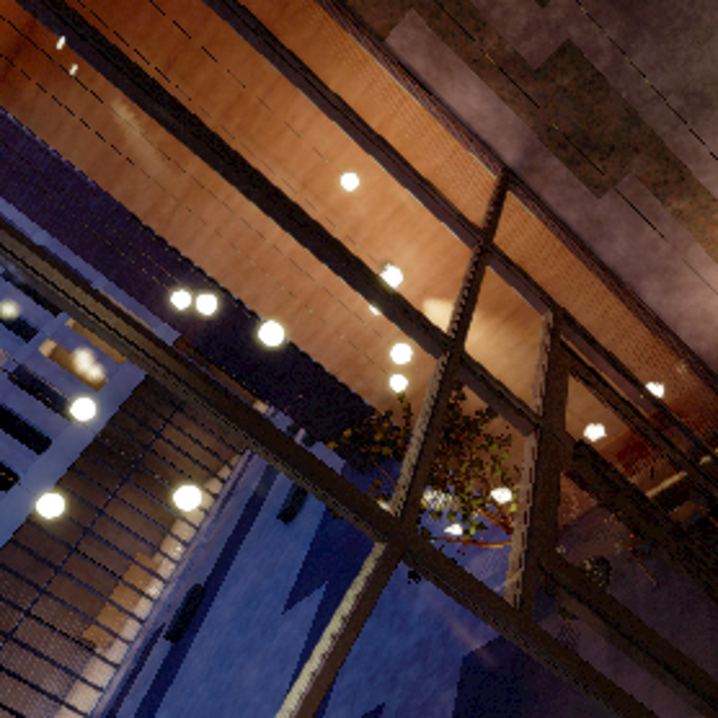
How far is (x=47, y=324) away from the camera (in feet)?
119

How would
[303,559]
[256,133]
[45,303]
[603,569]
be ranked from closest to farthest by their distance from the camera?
[256,133], [603,569], [303,559], [45,303]

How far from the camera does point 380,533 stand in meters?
4.77

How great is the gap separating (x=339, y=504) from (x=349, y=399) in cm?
1800

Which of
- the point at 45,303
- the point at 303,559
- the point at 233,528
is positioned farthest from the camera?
the point at 45,303

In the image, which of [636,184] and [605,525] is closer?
[636,184]

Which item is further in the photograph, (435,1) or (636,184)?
(636,184)

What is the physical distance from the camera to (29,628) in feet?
121

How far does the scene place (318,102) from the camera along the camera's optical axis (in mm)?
7691

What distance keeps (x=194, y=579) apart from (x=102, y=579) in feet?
30.8

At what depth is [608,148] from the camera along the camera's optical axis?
918cm

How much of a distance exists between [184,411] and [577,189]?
32985 millimetres

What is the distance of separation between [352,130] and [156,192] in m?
4.15

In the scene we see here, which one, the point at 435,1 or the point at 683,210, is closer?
the point at 435,1

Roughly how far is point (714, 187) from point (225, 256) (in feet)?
20.6

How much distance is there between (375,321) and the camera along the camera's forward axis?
11.3 metres

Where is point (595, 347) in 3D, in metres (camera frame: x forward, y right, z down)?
(8.29, 2.49, -0.12)

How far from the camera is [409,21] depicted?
9.07 meters

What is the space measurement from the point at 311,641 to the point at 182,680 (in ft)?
25.7

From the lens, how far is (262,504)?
104ft

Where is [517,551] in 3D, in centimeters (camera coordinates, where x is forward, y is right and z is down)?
(554, 111, 132)

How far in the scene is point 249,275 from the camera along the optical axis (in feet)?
37.4

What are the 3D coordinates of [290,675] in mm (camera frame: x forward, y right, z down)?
(18554, -1341, 6927)
